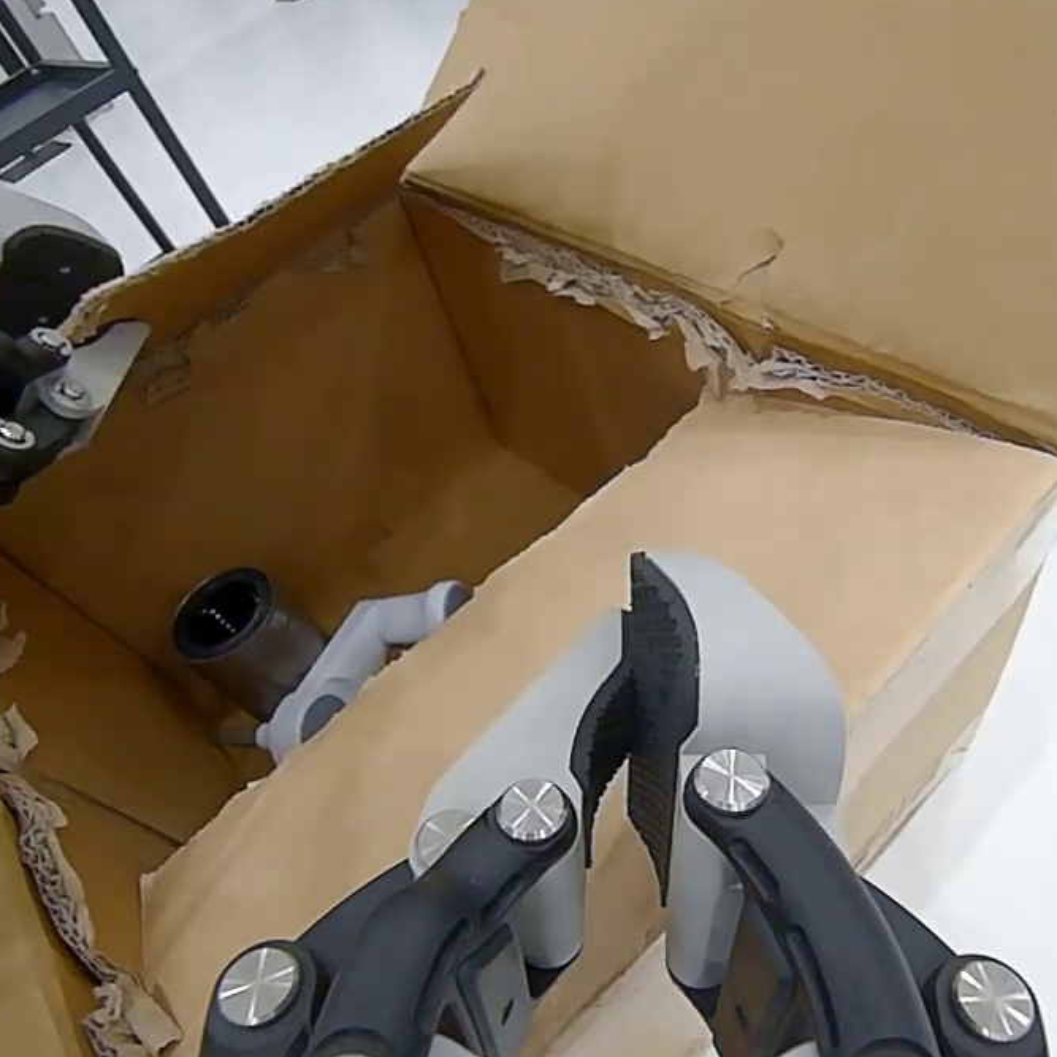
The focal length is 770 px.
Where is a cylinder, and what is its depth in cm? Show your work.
Location: (263, 648)
Edges: (208, 678), (280, 600)
Size in pixels = √((280 - 208)² + (678 - 600)²) = 106 px
Real size ≈ 4.1 cm
Distance from the camera = focal length · real size / size in pixels = 770 · 4.1 / 106 = 29.8 cm
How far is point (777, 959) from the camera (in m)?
0.074
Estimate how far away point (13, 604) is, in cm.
24.8
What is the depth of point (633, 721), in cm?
11.2
